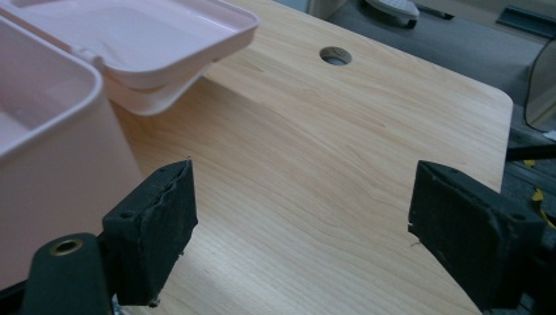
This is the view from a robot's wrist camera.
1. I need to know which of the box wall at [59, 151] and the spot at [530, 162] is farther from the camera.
the spot at [530, 162]
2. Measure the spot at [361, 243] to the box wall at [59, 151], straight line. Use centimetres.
24.2 centimetres
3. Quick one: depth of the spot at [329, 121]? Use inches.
14.3 inches
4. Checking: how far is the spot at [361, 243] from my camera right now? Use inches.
10.4 inches
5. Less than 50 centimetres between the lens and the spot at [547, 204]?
no
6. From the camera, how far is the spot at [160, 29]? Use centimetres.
30.6 centimetres
